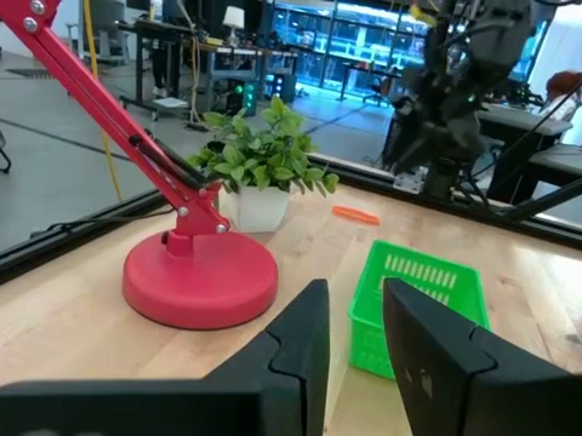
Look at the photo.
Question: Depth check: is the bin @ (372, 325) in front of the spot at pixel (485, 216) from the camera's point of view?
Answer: Yes

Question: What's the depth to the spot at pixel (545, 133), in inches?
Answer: Depth: 41.0 inches.

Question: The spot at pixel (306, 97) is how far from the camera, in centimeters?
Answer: The camera is 465.7 centimeters from the spot at pixel (306, 97).

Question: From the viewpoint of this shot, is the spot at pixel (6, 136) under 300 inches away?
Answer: Yes

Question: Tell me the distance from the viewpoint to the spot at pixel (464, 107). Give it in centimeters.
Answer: Roughly 49.2 centimeters from the viewpoint.

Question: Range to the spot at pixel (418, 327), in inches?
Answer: It's roughly 3.0 inches from the lens.

